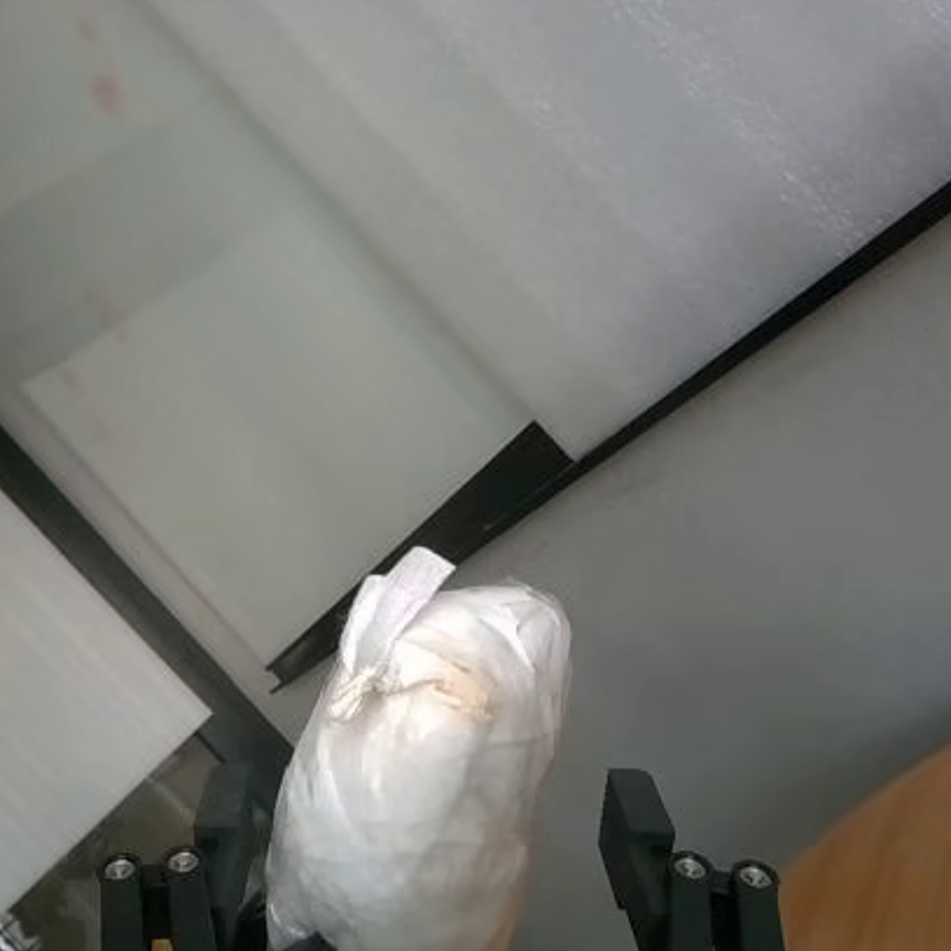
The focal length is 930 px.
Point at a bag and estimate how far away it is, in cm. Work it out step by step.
Pixel: (417, 760)
Edges: (301, 737), (539, 796)
Span in the image = sqrt((539 - 301)**2 + (796 - 737)**2) = 245 px
Actual span ~ 4.1 cm
Distance from the camera = focal length * actual span / span in the image = 930 * 4.1 / 245 = 15.6 cm
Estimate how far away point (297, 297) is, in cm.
91.6
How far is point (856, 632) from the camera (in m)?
0.64
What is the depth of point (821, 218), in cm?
43.7
